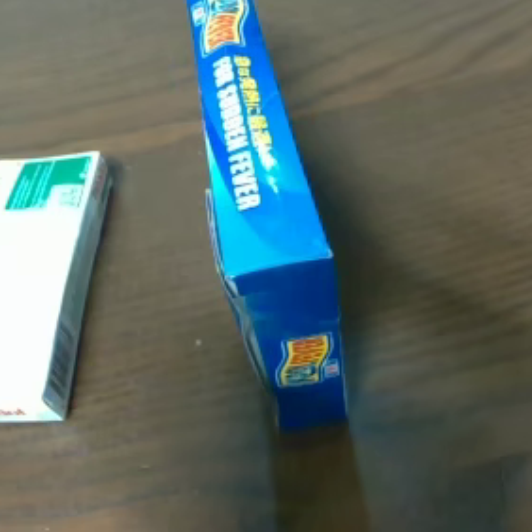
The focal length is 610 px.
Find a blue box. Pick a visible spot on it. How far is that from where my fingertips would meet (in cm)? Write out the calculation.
Where the fingertips would meet: pixel (251, 414), depth ~ 9.5 cm
Blue box: pixel (272, 251), depth ~ 14.3 cm
Forward = object depth - fingertip depth = 14.3 - 9.5 = 4.8 cm
Right of the fingertips ~ 0.5 cm
Down from the fingertips ~ -2.0 cm
Straight-line distance = sqrt(forward**2 + right**2 + down**2) = sqrt(4.8**2 + 0.5**2 + (-2.0)**2) = 5.2 cm
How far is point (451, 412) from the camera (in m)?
0.209
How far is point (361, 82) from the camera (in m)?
0.327
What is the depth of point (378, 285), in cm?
24.5
